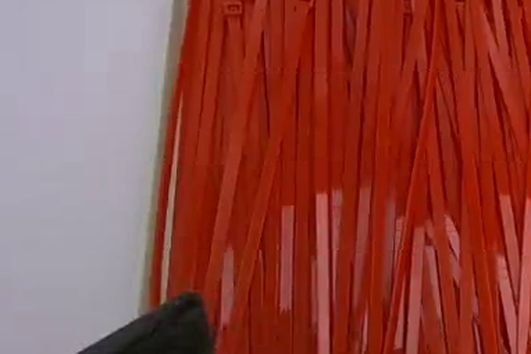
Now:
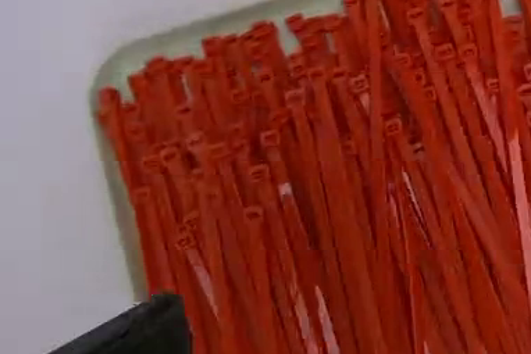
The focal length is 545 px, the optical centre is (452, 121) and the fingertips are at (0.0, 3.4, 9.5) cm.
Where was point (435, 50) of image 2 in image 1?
out of view
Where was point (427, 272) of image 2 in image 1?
[442, 94]
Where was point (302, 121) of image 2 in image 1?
out of view
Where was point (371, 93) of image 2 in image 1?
out of view
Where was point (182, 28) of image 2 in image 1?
out of view
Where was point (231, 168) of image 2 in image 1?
out of view
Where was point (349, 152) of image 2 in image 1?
out of view
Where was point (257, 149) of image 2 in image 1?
out of view
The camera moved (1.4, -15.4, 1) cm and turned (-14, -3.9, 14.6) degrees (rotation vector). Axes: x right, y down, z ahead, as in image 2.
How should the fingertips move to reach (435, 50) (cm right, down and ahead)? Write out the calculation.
Same point in image 1: out of view, so can't triangulate
Estimated depth ≈ 27.0 cm
Right of the camera = (x - centre x) * depth / focal length = (435 - 452) * 27.0 / 545 = -0.8 cm
Down from the camera = (y - centre y) * depth / focal length = (50 - 121) * 27.0 / 545 = -3.5 cm
From the fingertips = (right, down, depth) - fingertips = (-0.8, -3.5, 27.0) - (0.0, 3.4, 9.5) = (-0.8, -6.9, 17.5) cm
Is that point where the fingertips would close? no
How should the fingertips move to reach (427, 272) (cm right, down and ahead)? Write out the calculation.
Same point in image 1: (442, 94)
Lens distortion: small
Without the rotation = (442, 94) rotated by (14, 3.9, -14.6) degrees = (455, -44)
Shift in y = -44 - 272 = -316 px
Pixels from centre = -44 - 121 = -165 px
Depth = (focal length * move down - pixels from centre * move ahead) / shift = (545 * (-15.4) - (-165) * 1) / (-316) = (-8393 - (-165)) / (-316) = -8228 / (-316) = 26.0 cm
Right of the camera = (x - centre x) * depth / focal length = (427 - 452) * 26.0 / 545 = -1.2 cm
Down from the camera = (y - centre y) * depth / focal length = (272 - 121) * 26.0 / 545 = 7.2 cm
From the fingertips = (right, down, depth) - fingertips = (-1.2, 7.2, 26.0) - (0.0, 3.4, 9.5) = (-1.2, 3.8, 16.5) cm
Is that point where the fingertips would close? no
